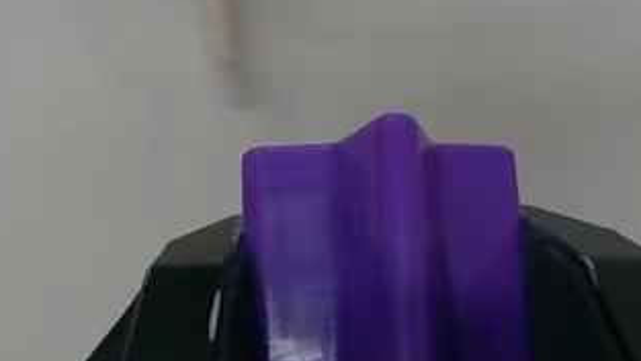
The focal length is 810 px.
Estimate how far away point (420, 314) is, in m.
0.079
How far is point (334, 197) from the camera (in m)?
0.089
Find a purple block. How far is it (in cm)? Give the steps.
Pixel: (383, 228)
Opposite edges: (252, 263), (520, 248)
Size in the image = sqrt((520 - 252)^2 + (263 - 248)^2) = 268 px
Real size: about 2.9 cm
Depth = focal length * real size / size in the image = 810 * 2.9 / 268 = 8.8 cm
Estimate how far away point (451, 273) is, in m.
0.087
